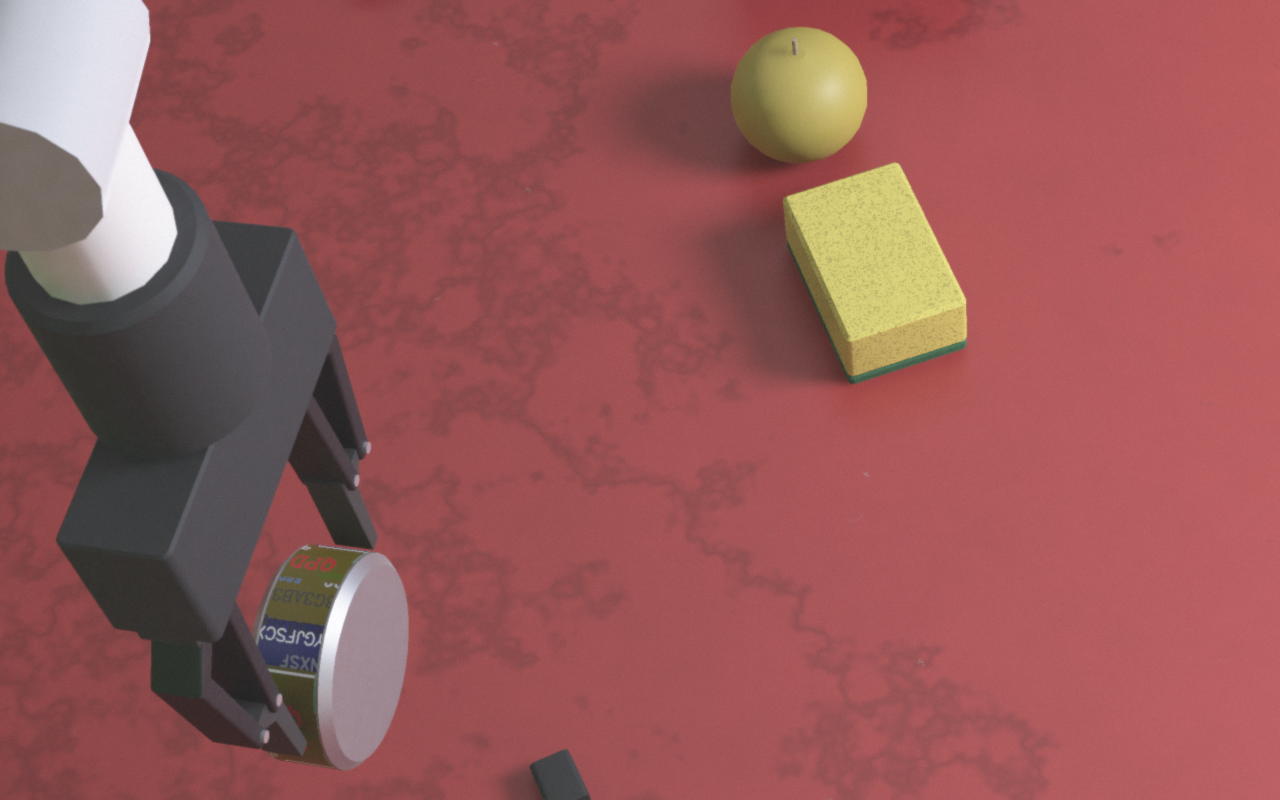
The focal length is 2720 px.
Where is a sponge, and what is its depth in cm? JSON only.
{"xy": [875, 273], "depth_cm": 126.9}
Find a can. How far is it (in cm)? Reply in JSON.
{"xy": [335, 649], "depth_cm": 101.9}
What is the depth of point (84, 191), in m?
0.77
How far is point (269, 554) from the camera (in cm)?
126.2
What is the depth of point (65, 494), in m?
1.29
